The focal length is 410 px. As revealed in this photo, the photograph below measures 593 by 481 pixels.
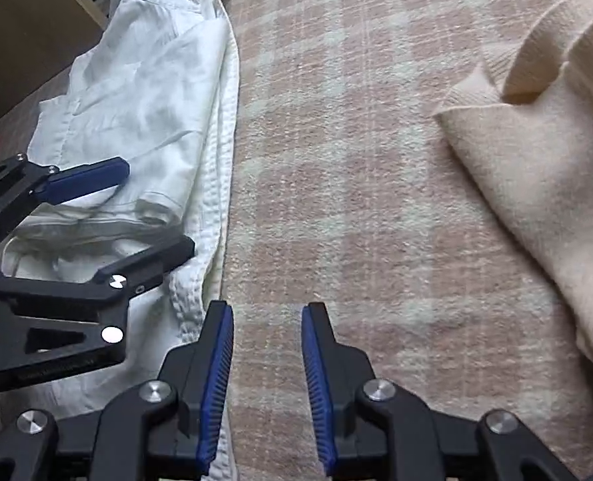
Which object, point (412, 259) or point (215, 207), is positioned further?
point (215, 207)

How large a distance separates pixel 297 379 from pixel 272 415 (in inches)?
0.82

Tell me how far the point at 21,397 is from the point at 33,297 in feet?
0.655

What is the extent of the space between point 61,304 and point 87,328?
15 mm

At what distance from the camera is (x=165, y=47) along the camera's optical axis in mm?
272

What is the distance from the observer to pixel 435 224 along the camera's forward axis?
163 mm

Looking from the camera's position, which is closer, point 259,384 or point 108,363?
point 108,363

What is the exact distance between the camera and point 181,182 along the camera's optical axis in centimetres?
22.5

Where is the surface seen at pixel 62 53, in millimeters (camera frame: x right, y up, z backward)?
(-291, 230, -412)

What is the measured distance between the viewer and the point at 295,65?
0.230 meters

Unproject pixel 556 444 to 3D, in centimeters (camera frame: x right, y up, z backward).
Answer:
(9.5, -7.5, -11.3)

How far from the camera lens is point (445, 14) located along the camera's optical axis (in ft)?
0.617

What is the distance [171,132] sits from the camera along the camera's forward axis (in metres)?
0.245

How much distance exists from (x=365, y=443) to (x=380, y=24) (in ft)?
0.701

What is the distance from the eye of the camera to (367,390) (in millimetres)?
81

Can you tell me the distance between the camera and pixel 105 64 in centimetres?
32.2

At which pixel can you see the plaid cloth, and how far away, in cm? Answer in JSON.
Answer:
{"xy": [365, 96], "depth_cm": 19.8}

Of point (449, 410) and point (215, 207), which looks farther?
point (215, 207)
